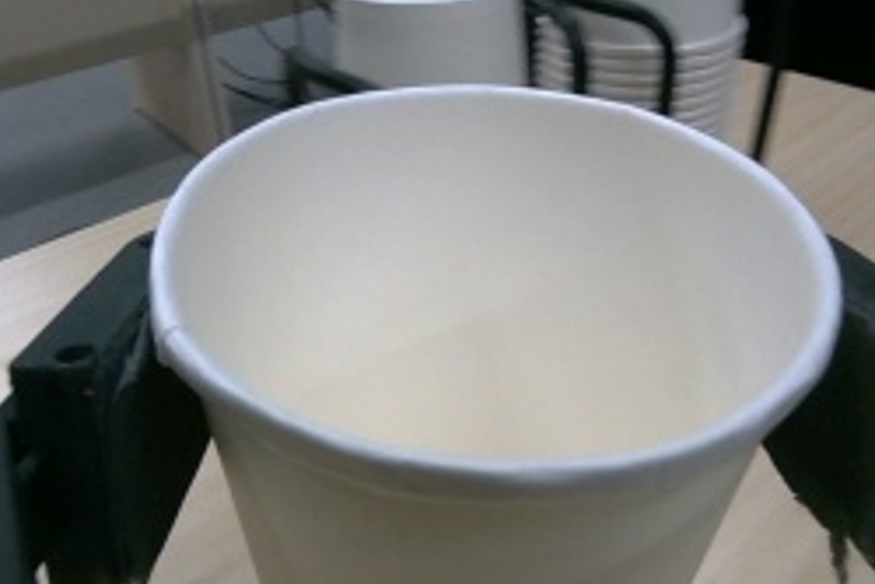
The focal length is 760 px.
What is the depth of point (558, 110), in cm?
9.5
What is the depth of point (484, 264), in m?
0.104
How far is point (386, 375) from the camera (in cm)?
11.1
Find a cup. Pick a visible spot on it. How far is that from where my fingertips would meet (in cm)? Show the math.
Where the fingertips would meet: pixel (481, 261), depth ≈ 11.4 cm
Cup: pixel (428, 12), depth ≈ 20.4 cm
Forward = object depth - fingertip depth = 20.4 - 11.4 = 9.0 cm
Right of the fingertips ≈ -0.6 cm
Down from the fingertips ≈ -6.1 cm
Distance = √(forward² + right² + down²) = √(9.0² + (-0.6)² + (-6.1)²) = 10.9 cm
